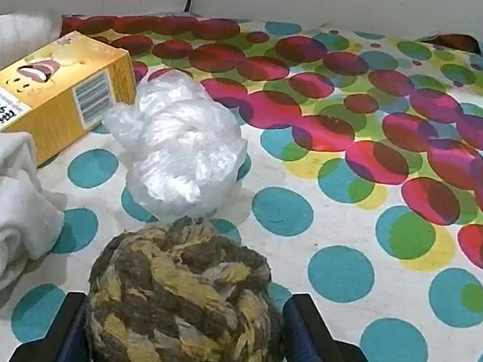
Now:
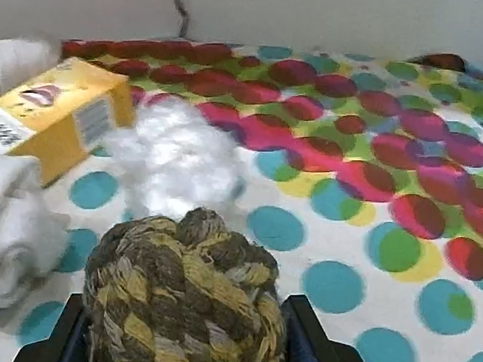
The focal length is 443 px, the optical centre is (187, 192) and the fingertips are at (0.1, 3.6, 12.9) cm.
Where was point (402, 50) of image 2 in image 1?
[414, 29]
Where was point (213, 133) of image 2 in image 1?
[218, 109]
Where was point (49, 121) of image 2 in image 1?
[46, 96]
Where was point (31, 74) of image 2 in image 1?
[30, 49]
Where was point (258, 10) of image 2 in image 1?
out of view
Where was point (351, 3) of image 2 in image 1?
out of view
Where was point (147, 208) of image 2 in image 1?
[147, 188]
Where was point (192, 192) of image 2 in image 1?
[195, 171]
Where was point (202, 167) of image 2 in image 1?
[205, 144]
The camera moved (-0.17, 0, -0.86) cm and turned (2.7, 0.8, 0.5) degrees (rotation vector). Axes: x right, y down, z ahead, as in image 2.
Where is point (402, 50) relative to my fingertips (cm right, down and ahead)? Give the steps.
Same point in image 1: (414, 29)
Lens distortion: too large to triangulate
Depth by eye ~ 27.4 cm
Right of the camera ~ 15.1 cm
Down from the camera ~ -10.0 cm
From the fingertips = (right, down, depth) - fingertips = (15.1, -10.0, 27.4) - (0.1, 3.6, 12.9) = (15.0, -13.6, 14.5) cm
If I closed now, would that point be between the fingertips? no
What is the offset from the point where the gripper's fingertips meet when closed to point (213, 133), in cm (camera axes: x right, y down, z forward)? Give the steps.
Same point in image 1: (218, 109)
Lens distortion: small
Corrected for the turn = (218, 109) rotated by (-2.7, -0.8, -0.5) degrees = (211, 130)
Disparity in y = 130 - 133 = -3 px, too small to triangulate
Depth by eye ~ 17.6 cm
Right of the camera = (x - centre x) * depth / focal length = (213 - 187) * 17.6 / 443 = 1.0 cm
Down from the camera = (y - centre y) * depth / focal length = (133 - 192) * 17.6 / 443 = -2.3 cm
From the fingertips = (right, down, depth) - fingertips = (1.0, -2.3, 17.6) - (0.1, 3.6, 12.9) = (0.9, -5.9, 4.7) cm
If I closed now, would that point be between the fingertips? no
